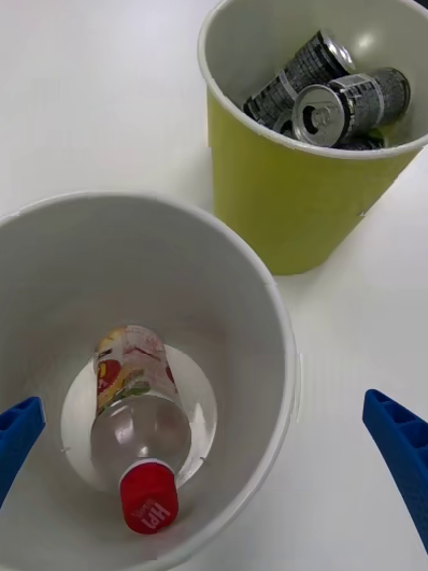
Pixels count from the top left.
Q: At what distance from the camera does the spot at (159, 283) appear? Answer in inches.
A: About 13.1 inches.
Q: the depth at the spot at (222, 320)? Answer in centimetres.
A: About 31.9 centimetres.
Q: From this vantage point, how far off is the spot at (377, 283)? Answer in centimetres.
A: 50.0 centimetres.
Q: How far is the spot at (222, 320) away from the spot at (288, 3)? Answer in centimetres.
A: approx 29.5 centimetres
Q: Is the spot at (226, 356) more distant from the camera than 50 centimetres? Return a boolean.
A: False
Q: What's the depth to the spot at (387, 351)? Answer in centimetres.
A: I'd say 46.5 centimetres.
